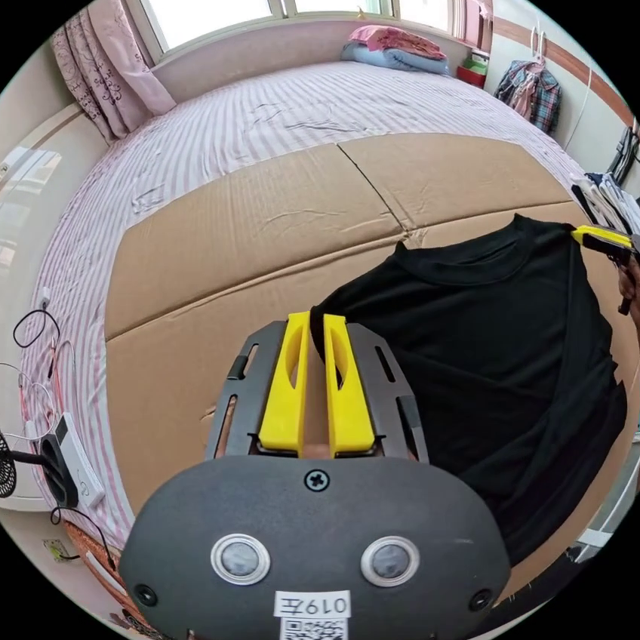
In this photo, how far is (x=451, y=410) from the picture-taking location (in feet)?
0.60

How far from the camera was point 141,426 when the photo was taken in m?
0.21

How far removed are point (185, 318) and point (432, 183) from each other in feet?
1.47

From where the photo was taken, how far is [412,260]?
0.773ft

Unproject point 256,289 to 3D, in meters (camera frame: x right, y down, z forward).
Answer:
(-0.079, -0.038, 0.255)

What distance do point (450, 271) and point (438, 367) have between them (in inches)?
4.78

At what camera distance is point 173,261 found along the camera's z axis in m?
0.29

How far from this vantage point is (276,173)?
1.075 ft

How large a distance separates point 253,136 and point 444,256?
0.58 m

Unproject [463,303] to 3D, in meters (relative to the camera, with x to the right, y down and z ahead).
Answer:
(0.170, -0.018, 0.218)

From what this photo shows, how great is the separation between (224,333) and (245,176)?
0.31m

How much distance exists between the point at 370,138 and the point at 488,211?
0.935ft

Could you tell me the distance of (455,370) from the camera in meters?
0.19

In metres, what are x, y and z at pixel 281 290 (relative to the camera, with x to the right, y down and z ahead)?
(-0.046, -0.036, 0.251)

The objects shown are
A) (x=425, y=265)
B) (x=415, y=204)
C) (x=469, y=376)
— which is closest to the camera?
(x=469, y=376)

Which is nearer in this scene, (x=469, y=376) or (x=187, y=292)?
(x=469, y=376)

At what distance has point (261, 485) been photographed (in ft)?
0.15

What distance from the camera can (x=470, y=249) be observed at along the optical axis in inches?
9.58

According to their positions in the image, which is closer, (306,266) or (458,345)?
(458,345)

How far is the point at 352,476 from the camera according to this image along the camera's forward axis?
1.89 inches

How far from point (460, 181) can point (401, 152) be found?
0.13m

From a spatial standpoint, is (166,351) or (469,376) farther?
(166,351)

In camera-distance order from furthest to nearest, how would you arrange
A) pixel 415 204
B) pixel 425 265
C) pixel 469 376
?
pixel 415 204 → pixel 425 265 → pixel 469 376
